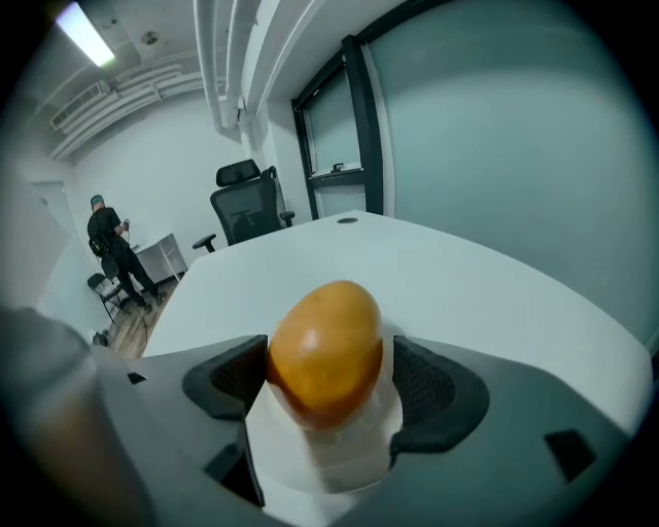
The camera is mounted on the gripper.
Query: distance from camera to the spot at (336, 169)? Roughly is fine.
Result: 121 cm.
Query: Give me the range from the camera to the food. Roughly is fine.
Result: 6 cm.
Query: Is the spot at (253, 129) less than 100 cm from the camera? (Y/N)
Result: N.
